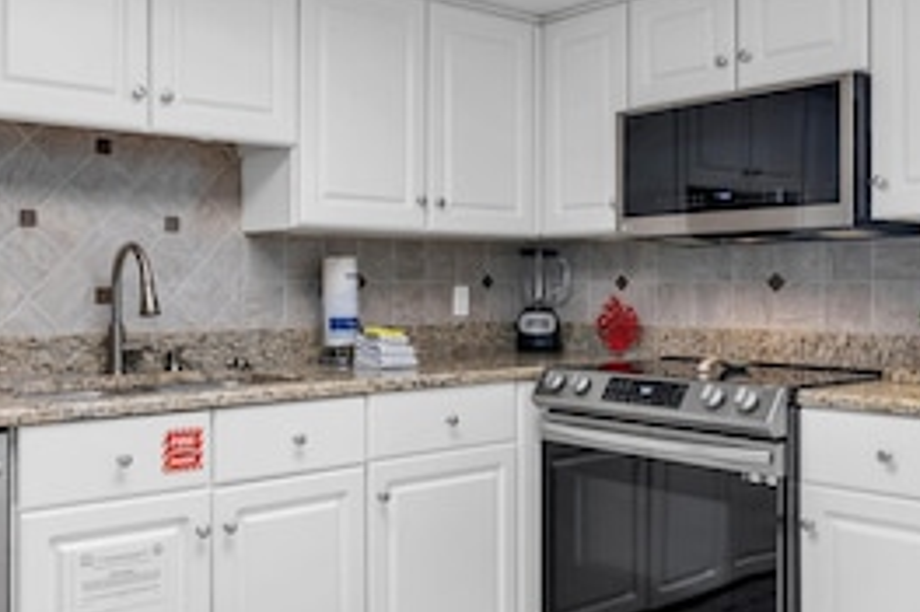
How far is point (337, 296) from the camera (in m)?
3.365
